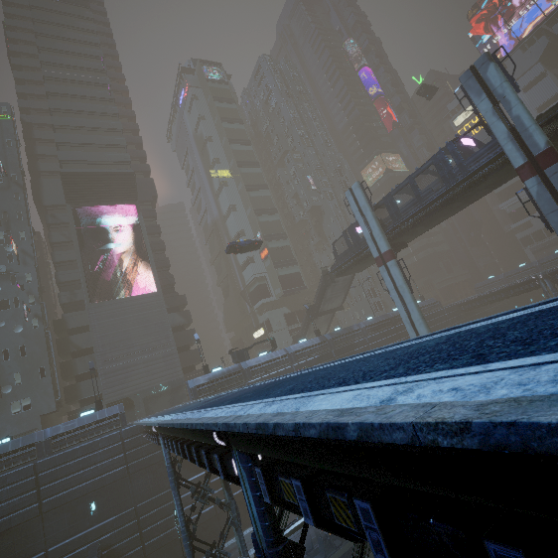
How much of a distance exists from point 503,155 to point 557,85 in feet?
235

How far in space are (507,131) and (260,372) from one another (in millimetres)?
30275

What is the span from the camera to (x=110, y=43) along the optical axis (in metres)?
61.4

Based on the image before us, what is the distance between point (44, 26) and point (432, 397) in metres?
73.1

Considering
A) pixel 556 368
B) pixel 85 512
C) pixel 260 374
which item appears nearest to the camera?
pixel 556 368

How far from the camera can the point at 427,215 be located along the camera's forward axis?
93.9 ft

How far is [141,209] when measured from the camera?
51.8 m

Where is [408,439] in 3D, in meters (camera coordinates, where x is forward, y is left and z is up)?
(1.67, -0.67, -0.83)

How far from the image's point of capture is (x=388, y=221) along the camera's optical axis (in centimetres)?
3791

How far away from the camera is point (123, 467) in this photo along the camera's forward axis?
87.8 feet

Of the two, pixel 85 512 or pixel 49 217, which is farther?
pixel 49 217

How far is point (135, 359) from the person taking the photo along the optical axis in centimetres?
4029

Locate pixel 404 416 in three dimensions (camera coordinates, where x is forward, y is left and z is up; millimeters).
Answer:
(1752, -689, -753)

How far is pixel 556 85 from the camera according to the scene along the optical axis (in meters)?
68.0

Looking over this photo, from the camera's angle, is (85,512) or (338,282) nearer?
(85,512)

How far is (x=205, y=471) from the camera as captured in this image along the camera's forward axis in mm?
29326

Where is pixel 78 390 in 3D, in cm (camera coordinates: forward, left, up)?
(3893, 2440, -1360)

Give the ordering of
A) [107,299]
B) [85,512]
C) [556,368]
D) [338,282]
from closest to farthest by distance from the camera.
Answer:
[556,368] → [85,512] → [338,282] → [107,299]

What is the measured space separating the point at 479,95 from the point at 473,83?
3.32 feet

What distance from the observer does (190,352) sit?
46.1m

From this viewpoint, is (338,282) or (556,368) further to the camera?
(338,282)

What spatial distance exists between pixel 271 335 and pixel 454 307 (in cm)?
3203

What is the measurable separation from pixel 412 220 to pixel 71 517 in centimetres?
3727
